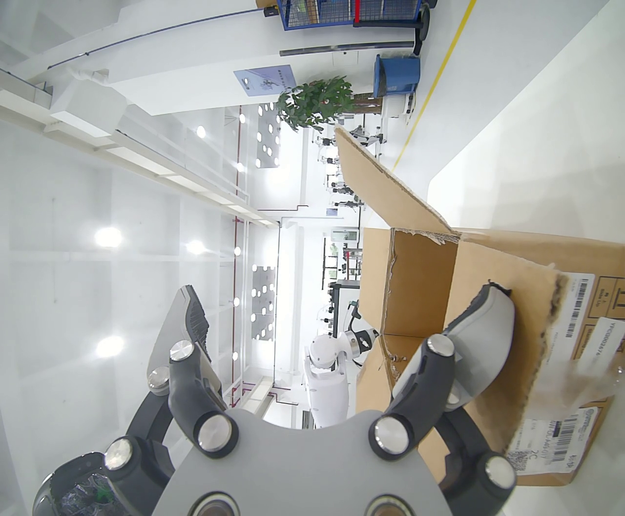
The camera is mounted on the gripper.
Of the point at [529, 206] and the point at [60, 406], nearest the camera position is the point at [529, 206].
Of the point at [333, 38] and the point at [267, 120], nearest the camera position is the point at [333, 38].
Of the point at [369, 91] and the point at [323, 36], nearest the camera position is the point at [323, 36].
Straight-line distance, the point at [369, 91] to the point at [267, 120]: 3.78 metres.
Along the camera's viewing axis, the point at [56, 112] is 2.31 metres out.
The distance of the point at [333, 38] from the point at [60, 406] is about 5.15 metres.
